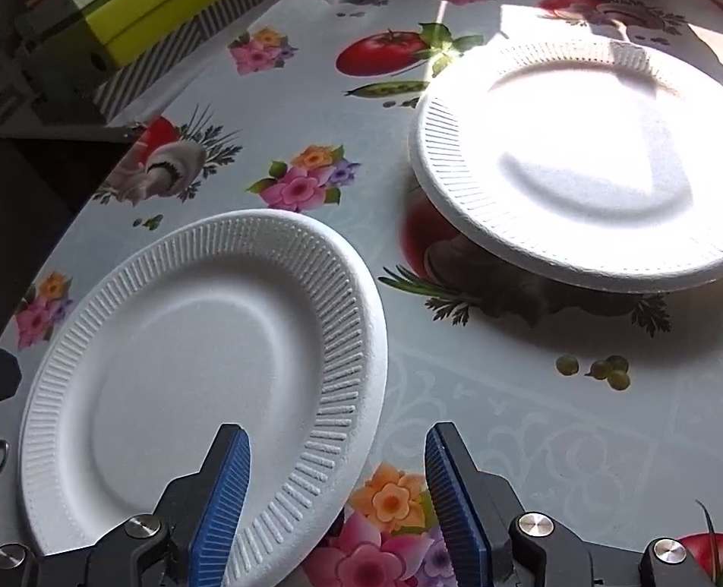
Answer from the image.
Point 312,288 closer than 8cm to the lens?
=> no
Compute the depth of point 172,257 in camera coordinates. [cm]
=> 20cm
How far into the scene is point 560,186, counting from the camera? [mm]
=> 182mm
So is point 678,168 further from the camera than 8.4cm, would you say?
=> yes
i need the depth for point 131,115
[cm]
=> 38cm
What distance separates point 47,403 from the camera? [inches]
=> 7in
